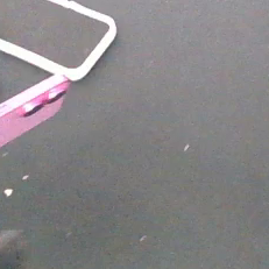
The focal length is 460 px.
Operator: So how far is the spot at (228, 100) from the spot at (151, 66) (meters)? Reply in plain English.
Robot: Approximately 0.08 metres.
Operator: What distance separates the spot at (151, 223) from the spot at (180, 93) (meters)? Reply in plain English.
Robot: Approximately 0.12 metres.
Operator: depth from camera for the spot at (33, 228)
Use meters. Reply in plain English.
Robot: It's about 0.38 metres away.
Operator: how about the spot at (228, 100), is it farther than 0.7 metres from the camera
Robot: No
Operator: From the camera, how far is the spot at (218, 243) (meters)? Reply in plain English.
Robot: It's 0.35 metres away.
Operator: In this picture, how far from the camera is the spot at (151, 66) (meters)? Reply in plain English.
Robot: It's about 0.44 metres away.
